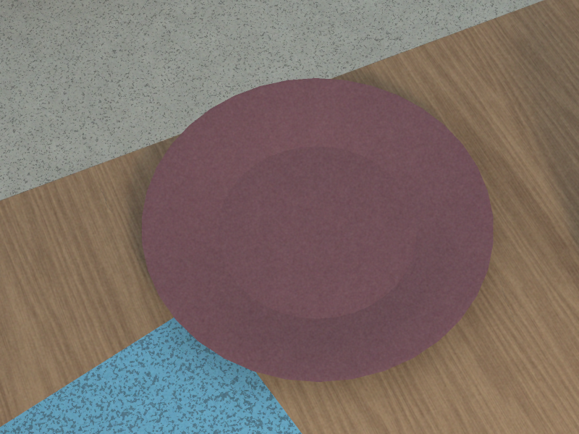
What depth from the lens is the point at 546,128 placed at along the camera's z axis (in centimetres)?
84.0

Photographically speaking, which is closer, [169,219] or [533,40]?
[169,219]

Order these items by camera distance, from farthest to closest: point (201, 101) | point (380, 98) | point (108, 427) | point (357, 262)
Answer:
point (201, 101)
point (380, 98)
point (357, 262)
point (108, 427)

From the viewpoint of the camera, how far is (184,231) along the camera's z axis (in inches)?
30.83

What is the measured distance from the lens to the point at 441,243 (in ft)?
2.548

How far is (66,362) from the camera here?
0.743 m

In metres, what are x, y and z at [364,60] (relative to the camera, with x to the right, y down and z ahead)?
(0.148, -0.309, 2.082)

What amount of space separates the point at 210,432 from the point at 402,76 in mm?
337

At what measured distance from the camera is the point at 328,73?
2.067 meters

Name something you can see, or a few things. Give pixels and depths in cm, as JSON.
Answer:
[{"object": "plate", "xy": [317, 229], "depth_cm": 79.1}]

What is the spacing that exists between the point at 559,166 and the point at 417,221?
0.412 feet

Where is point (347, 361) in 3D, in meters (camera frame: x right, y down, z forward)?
(0.040, 0.099, 0.723)

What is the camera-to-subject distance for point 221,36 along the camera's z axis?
2118 mm

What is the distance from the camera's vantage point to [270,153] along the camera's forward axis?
0.826 metres

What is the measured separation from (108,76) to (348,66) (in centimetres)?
47.2

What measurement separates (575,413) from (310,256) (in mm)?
216

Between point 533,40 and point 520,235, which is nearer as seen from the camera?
point 520,235

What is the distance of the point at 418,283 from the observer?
0.762m
